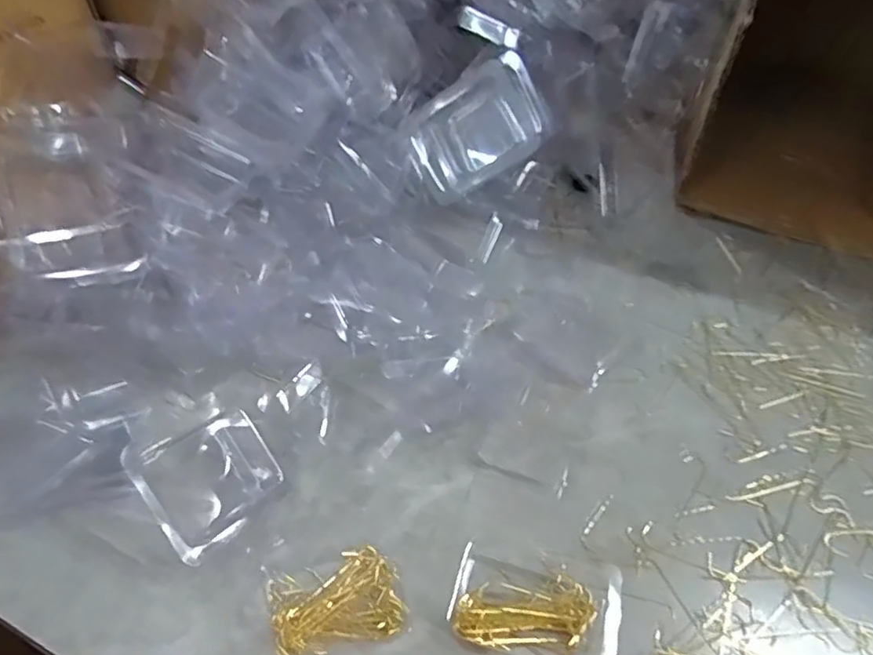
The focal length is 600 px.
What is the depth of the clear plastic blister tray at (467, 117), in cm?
48.6
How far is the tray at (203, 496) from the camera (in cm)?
37.8
